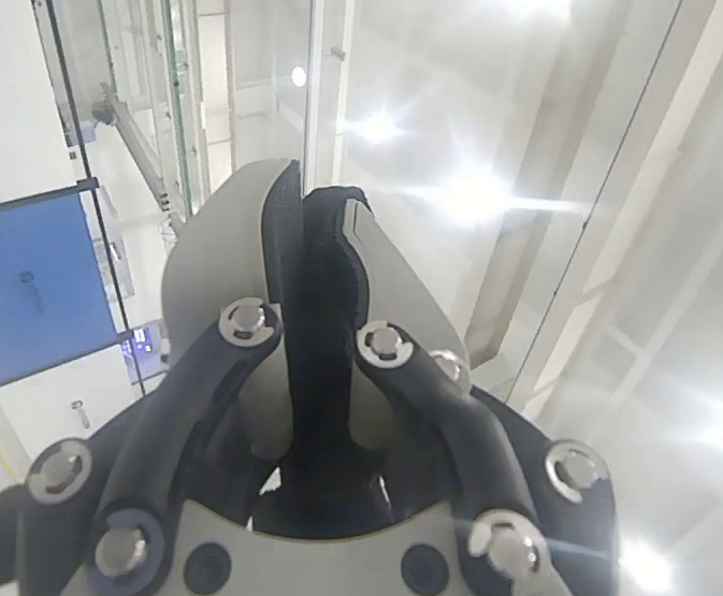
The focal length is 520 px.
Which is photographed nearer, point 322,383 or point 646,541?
point 322,383

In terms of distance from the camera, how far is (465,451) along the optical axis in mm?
81

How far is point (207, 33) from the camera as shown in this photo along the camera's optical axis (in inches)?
227.53

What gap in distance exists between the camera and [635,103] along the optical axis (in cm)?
444.3

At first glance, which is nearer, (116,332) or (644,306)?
(116,332)

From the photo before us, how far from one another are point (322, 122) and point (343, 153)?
547 mm

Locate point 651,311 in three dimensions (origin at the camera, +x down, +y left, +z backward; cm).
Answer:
(14.7, -321.7, -594.9)

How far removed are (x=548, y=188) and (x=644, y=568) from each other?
14.814 ft

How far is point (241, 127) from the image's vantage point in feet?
20.935

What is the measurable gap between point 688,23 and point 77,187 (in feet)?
15.447

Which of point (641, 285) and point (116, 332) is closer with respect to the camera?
point (116, 332)

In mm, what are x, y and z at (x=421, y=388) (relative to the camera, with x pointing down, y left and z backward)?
(15, -10, -90)

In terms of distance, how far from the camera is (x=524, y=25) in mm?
4386

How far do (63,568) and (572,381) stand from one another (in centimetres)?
768.0

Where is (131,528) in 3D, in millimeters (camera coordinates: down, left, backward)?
(28, 28, -65)

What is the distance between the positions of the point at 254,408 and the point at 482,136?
5.555 m

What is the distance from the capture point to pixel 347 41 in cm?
490.1

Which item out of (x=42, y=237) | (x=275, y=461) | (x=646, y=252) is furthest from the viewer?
(x=646, y=252)

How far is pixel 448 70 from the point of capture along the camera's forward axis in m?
4.906

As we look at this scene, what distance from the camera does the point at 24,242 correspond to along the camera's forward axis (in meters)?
3.172

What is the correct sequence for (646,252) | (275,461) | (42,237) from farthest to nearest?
(646,252), (42,237), (275,461)

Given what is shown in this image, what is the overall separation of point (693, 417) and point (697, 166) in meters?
2.967

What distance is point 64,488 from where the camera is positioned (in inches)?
2.83
